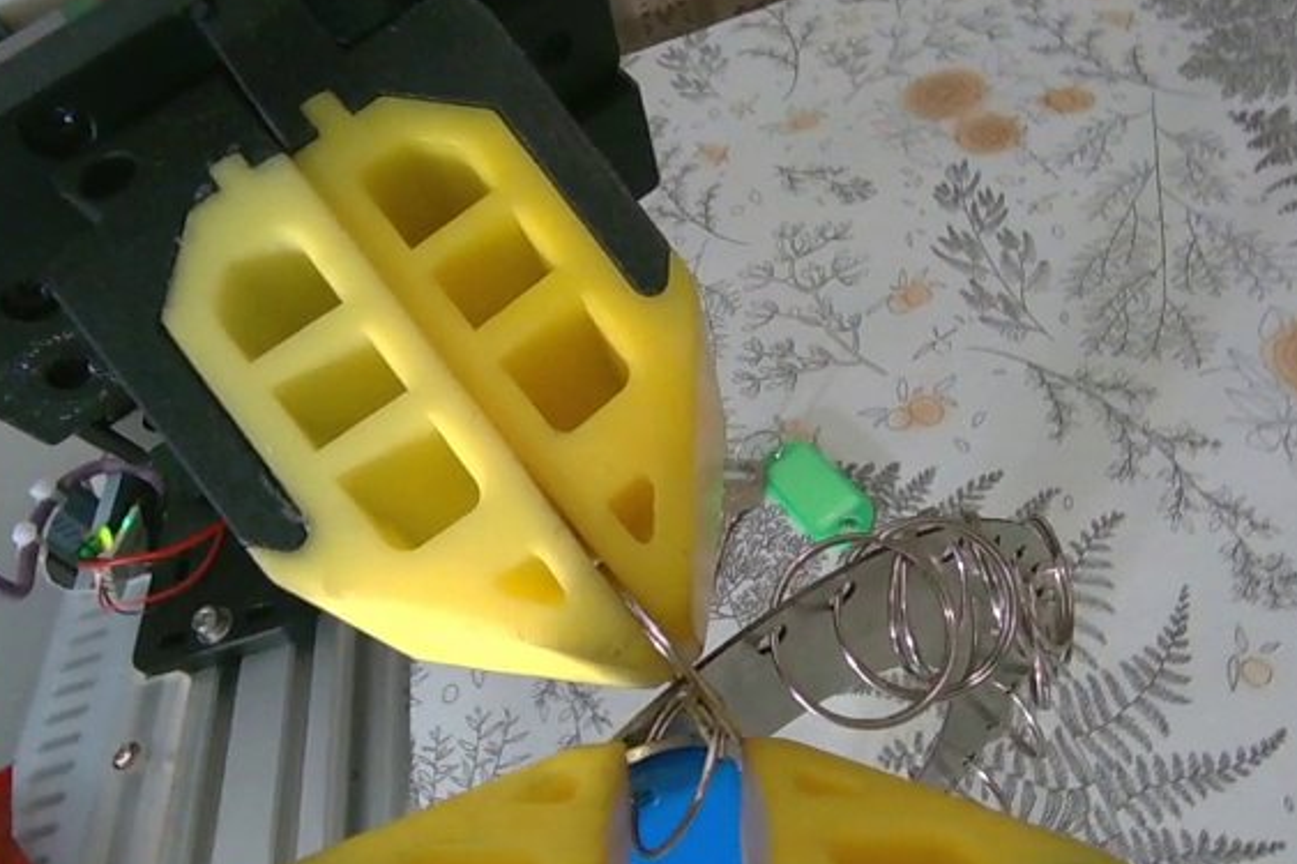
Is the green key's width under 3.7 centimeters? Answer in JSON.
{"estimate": true}
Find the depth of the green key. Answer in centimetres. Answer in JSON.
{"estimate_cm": 30.1}
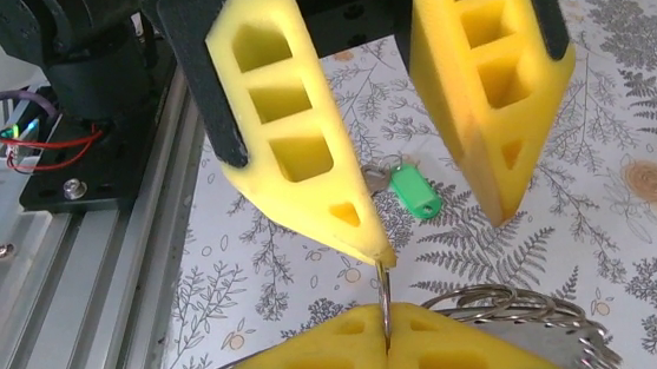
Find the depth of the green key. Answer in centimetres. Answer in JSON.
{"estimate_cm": 31.5}
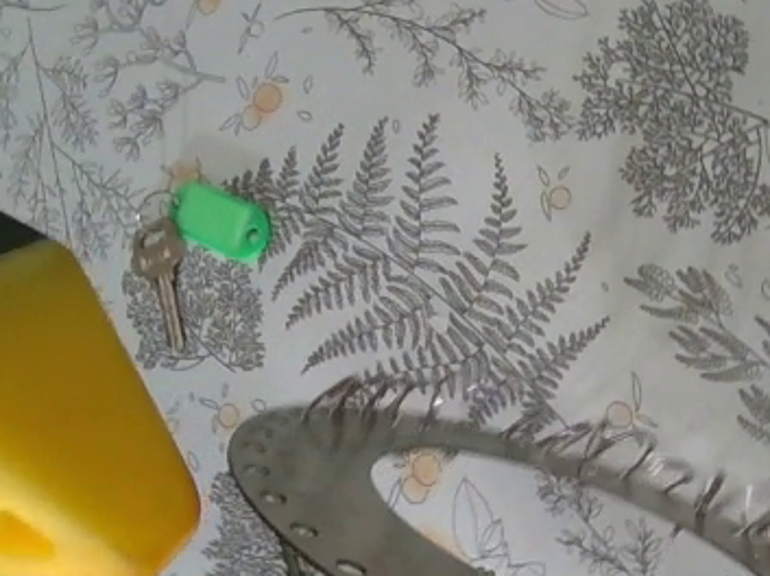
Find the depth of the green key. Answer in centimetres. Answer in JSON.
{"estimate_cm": 31.9}
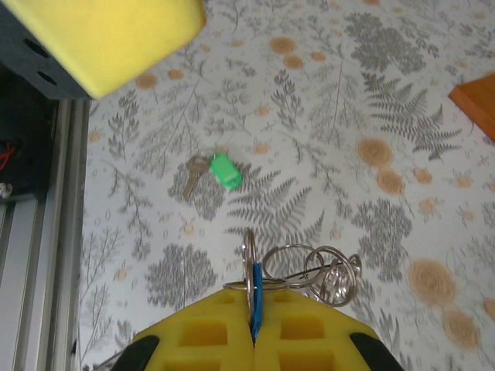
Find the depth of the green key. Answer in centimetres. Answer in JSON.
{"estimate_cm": 32.0}
